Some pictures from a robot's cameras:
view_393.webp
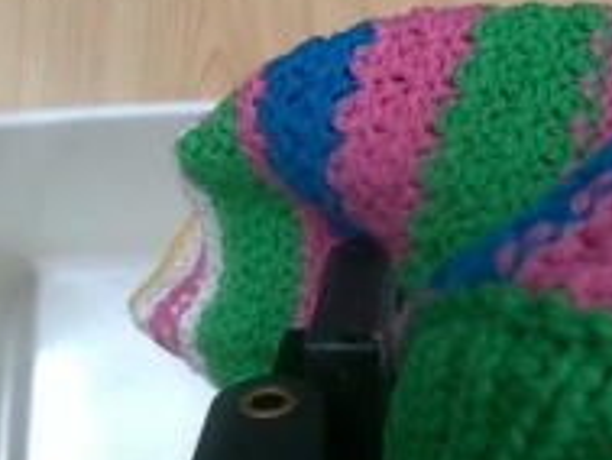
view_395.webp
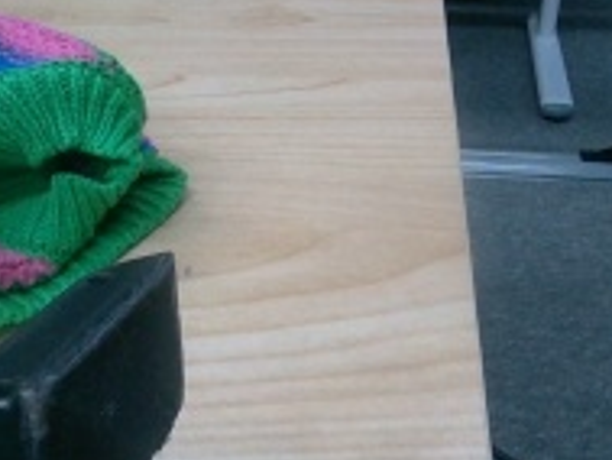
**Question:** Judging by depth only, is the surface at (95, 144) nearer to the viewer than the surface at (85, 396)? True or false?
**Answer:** false

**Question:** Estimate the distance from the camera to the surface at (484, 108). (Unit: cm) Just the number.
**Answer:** 144.9

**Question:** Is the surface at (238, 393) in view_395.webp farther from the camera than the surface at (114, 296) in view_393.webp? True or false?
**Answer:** false

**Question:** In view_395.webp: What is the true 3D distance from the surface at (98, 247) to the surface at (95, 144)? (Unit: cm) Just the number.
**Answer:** 3.0

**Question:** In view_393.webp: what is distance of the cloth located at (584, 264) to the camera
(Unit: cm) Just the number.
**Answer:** 6.3

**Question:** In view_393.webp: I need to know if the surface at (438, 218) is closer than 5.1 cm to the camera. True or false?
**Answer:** false

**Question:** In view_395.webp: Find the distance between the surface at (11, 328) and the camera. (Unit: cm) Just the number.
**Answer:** 18.4

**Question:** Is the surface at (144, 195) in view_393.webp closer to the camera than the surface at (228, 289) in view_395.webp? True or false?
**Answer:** false

